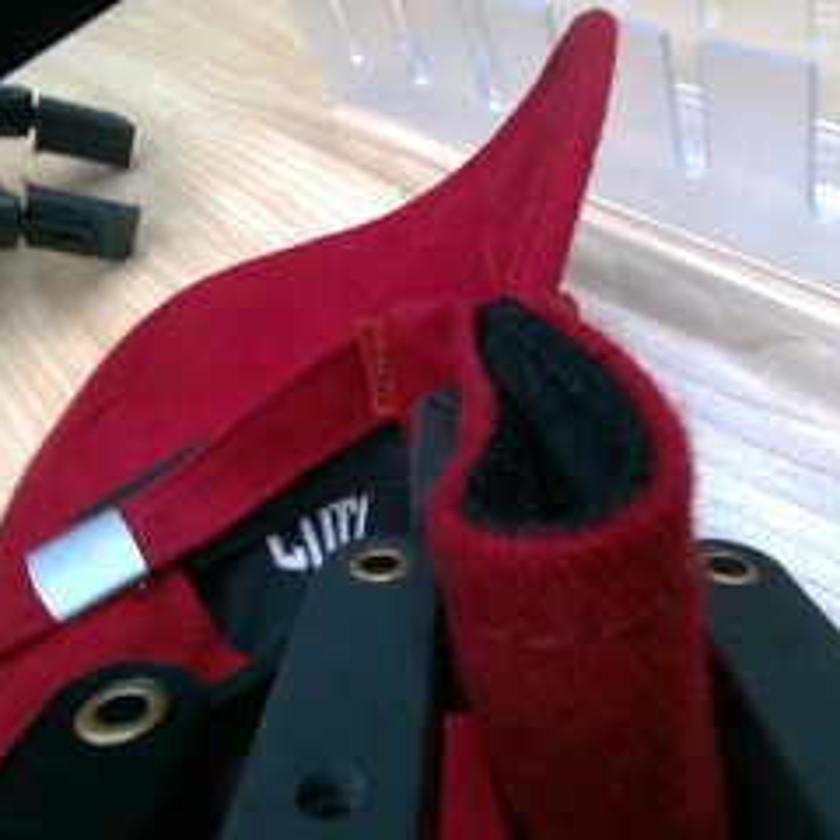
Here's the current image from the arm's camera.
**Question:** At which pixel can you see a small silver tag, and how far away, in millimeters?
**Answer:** (85, 565), 190 mm

